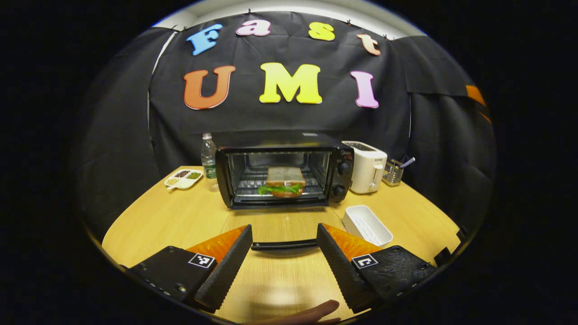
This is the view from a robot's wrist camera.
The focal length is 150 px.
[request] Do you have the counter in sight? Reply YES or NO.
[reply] YES
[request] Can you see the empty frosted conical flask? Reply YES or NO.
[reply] NO
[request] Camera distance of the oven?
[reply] approx. 0.399m
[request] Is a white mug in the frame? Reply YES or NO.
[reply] NO
